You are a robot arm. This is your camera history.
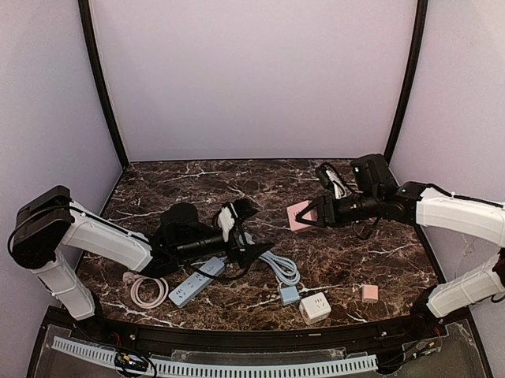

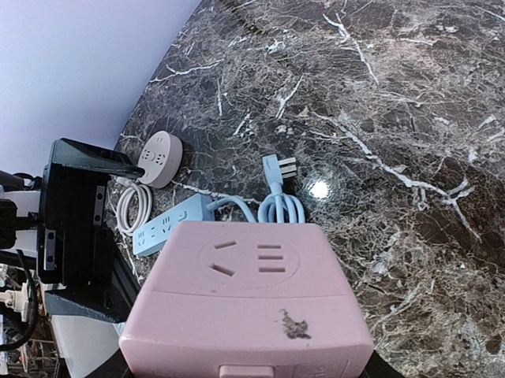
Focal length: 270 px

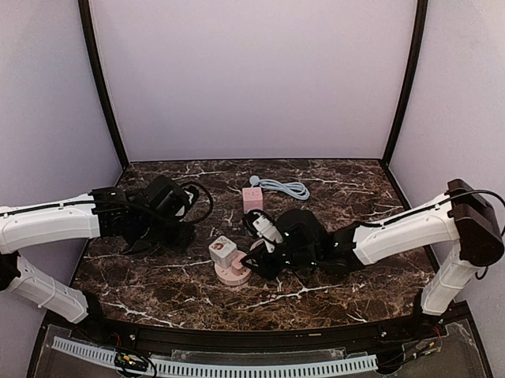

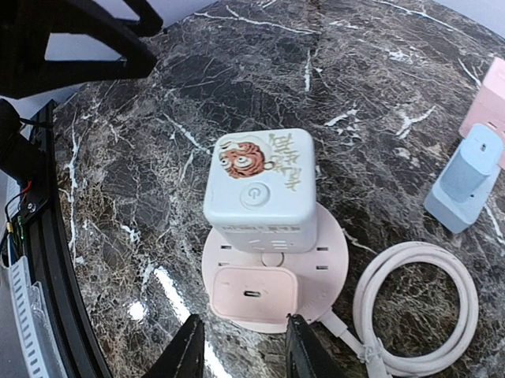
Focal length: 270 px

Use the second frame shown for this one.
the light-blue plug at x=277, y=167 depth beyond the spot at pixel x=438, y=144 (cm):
7.1
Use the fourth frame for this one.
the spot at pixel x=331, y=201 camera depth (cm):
21.4
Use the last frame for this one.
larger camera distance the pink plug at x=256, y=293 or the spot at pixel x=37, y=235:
spot at pixel x=37, y=235
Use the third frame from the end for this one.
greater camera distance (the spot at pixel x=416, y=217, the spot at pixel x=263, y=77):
spot at pixel x=263, y=77
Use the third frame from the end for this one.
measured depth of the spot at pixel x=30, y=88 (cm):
49.2
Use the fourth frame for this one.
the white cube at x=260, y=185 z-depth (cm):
13.1
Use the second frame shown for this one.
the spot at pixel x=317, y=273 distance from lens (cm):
7.4
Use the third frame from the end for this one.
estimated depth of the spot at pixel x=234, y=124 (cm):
39.1
